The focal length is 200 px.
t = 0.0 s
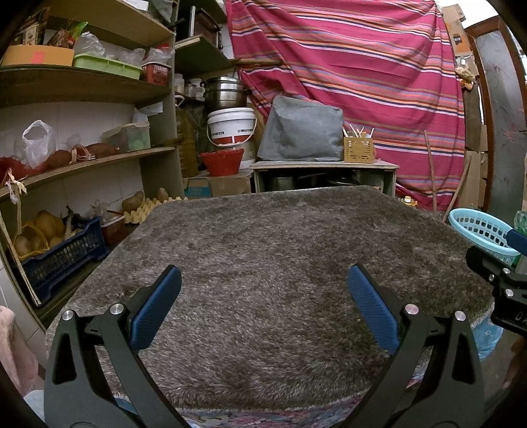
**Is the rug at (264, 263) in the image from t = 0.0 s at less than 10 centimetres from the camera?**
No

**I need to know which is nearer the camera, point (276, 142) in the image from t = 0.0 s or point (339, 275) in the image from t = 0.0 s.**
Point (339, 275) in the image from t = 0.0 s

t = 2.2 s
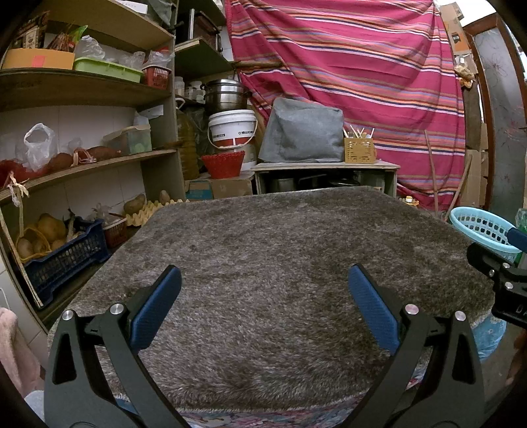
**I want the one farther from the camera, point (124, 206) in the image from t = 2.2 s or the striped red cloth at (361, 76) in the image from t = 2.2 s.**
The striped red cloth at (361, 76) in the image from t = 2.2 s

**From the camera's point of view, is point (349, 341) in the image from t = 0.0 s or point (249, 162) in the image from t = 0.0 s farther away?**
Point (249, 162) in the image from t = 0.0 s

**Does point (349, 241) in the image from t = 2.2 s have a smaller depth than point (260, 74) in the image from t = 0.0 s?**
Yes

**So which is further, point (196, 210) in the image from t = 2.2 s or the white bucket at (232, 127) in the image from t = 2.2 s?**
The white bucket at (232, 127) in the image from t = 2.2 s

